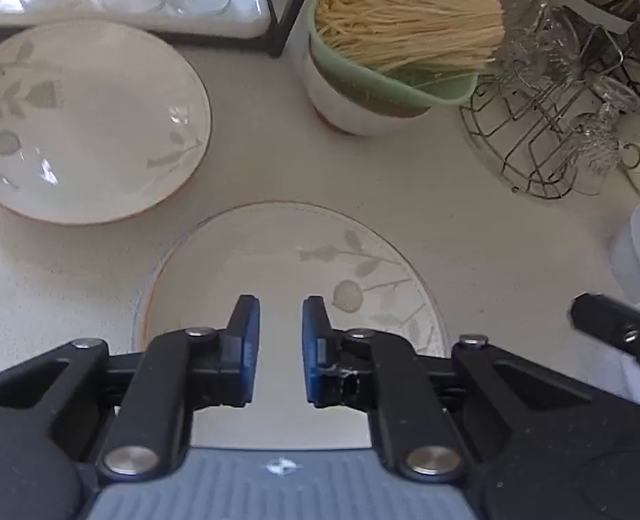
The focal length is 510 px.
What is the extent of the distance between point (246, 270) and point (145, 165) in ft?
0.35

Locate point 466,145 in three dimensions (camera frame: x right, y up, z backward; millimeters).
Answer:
(150, 113, -497)

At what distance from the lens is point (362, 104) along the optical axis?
0.36 metres

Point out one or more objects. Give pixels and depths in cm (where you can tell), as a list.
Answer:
- white bowl (351, 108): 37.0 cm
- deep plate (83, 119): 34.6 cm
- glass rack (3, 7)

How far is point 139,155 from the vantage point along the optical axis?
1.157 ft

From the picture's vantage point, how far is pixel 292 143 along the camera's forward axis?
0.41 metres

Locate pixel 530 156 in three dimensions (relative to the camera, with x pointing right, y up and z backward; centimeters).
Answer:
(23.5, 10.8, -52.7)

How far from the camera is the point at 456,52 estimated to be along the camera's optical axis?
35.3 cm

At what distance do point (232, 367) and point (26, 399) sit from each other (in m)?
0.04

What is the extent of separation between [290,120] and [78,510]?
40.1 centimetres

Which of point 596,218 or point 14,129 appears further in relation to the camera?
point 596,218

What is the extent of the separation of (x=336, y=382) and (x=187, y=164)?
0.26 meters

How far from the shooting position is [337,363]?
4.21 inches

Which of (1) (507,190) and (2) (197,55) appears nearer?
(2) (197,55)

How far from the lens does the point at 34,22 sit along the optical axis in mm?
347

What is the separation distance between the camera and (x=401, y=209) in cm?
42.6

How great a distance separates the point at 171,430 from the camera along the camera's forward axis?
68 mm

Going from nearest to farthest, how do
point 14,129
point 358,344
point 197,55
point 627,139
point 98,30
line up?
point 358,344 → point 14,129 → point 98,30 → point 197,55 → point 627,139
